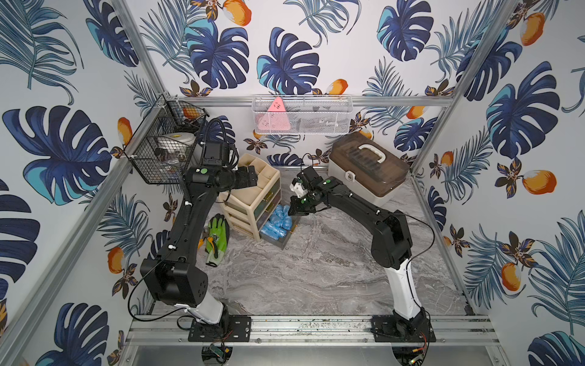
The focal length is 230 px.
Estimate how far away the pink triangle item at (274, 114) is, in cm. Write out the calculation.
Edge pixels: (274, 99), (274, 130)
Real span ≈ 11.9 cm
Apparent span = 130 - 99 = 31 px
Depth = focal length × real span / apparent span = 230 × 11.9 / 31 = 88.3 cm
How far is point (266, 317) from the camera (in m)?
0.791
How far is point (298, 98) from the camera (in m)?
0.960
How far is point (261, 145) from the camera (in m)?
1.189
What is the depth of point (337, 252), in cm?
94.3
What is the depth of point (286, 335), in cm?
75.2
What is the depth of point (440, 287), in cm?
85.4
